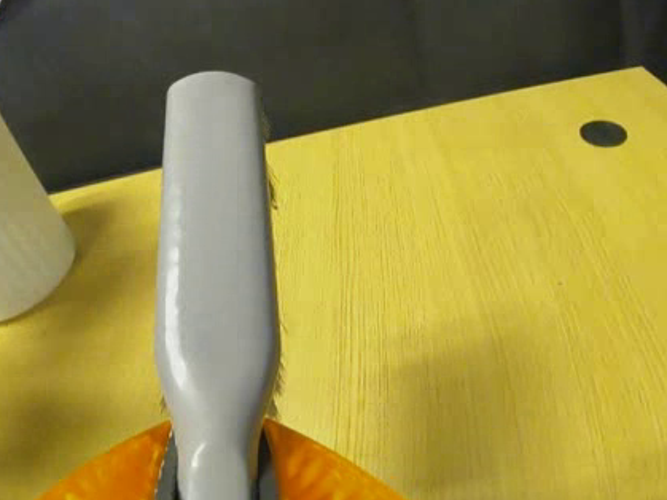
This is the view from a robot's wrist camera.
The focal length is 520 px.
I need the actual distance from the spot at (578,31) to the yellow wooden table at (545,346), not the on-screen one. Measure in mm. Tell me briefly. I get 552 millimetres.
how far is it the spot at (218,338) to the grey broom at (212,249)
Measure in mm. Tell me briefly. Roughly 24 millimetres.
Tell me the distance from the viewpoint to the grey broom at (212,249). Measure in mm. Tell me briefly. The camera is 117 millimetres from the grey broom at (212,249).
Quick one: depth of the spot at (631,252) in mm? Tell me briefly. The spot at (631,252) sits about 357 millimetres away.
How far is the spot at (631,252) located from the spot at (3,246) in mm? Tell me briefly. Somewhere around 542 millimetres.
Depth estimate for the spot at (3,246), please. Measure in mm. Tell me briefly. About 401 millimetres from the camera.
